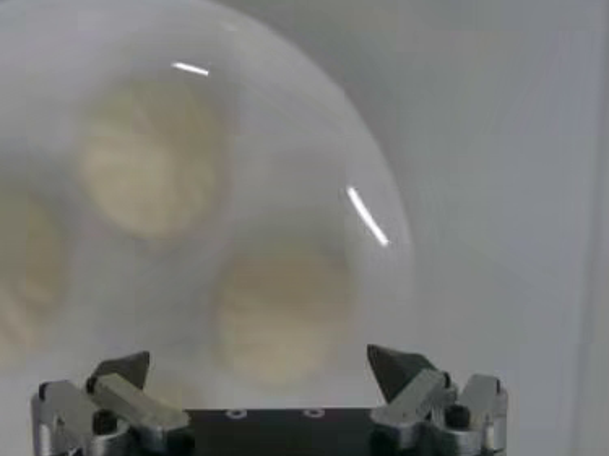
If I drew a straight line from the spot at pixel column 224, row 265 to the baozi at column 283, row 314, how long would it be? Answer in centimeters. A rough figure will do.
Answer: 5 centimetres
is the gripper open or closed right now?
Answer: Open, jaws wide apart
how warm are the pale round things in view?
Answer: I can't tell their temperature from a photo.
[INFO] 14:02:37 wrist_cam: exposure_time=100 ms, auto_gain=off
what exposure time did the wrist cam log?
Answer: The log shows an exposure time of 100 ms.
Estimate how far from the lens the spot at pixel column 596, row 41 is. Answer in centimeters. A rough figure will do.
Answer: 45 centimetres
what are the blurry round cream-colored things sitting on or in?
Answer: A round, shiny, pale dish
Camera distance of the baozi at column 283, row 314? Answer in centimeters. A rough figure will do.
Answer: 31 centimetres
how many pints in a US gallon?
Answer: There are 8 US pints in a US gallon.
